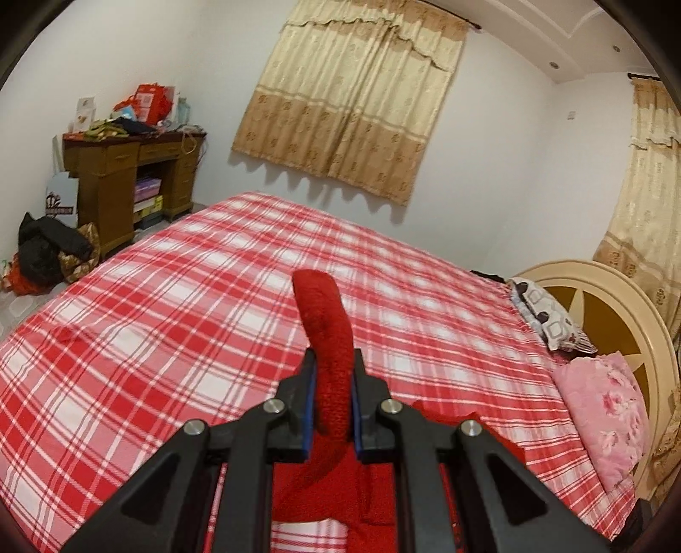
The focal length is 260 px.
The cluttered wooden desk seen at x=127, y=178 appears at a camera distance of 0.989 meters.
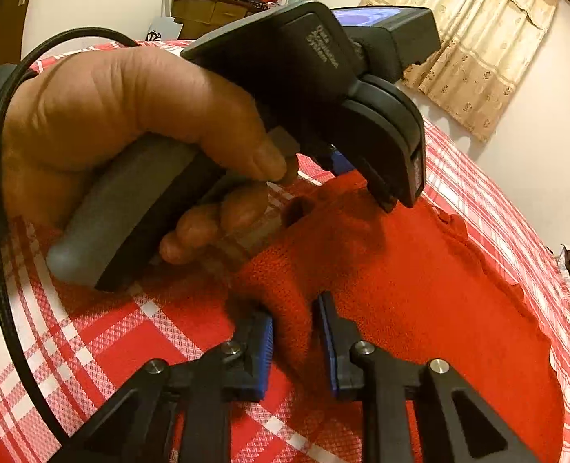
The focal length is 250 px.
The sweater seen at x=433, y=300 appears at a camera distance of 0.143 meters.
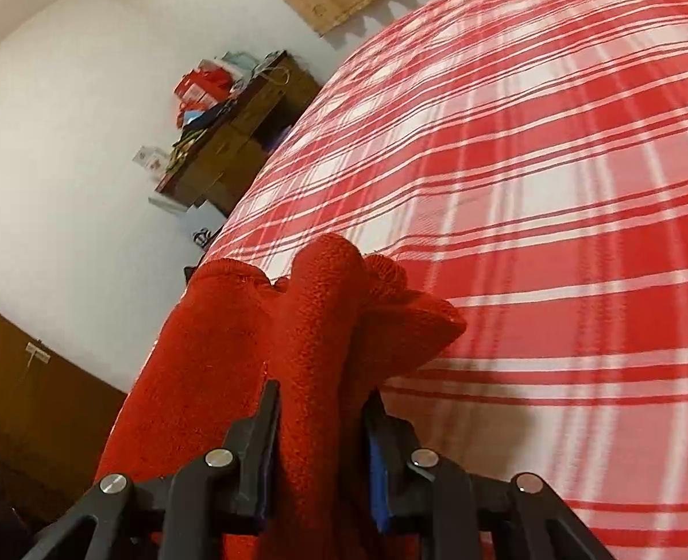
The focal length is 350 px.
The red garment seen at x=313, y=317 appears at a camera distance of 0.102 meters.
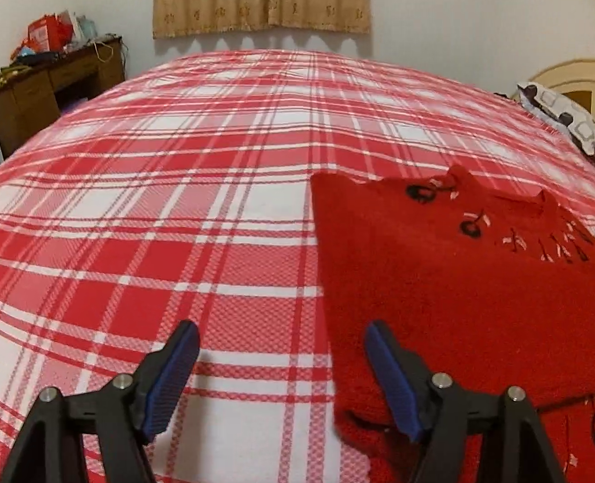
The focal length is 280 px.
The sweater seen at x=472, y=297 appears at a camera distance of 0.125 meters.
